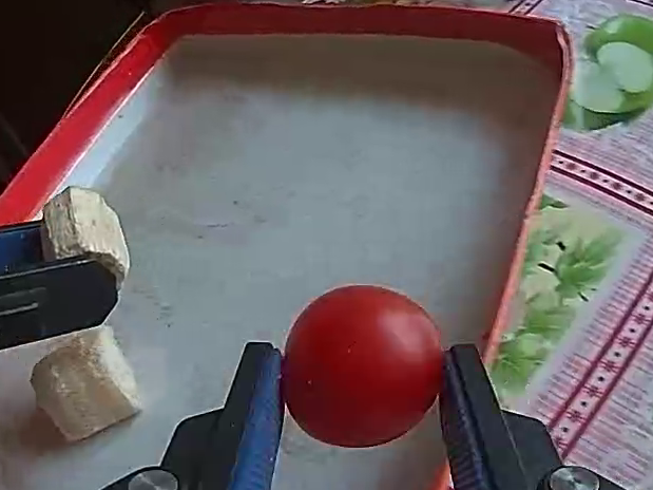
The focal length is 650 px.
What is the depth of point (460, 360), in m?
0.113
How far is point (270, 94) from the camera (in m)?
0.292
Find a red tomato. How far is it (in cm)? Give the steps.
Pixel: (360, 361)
Endpoints: (362, 285), (362, 446)
Size in the image = 446 - 285 = 161 px
Physical size ~ 3.0 cm
Depth = focal length * physical size / size in the image = 650 * 3.0 / 161 = 12.1 cm
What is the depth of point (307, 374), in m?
0.115
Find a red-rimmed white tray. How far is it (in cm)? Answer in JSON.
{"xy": [277, 156], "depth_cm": 26.3}
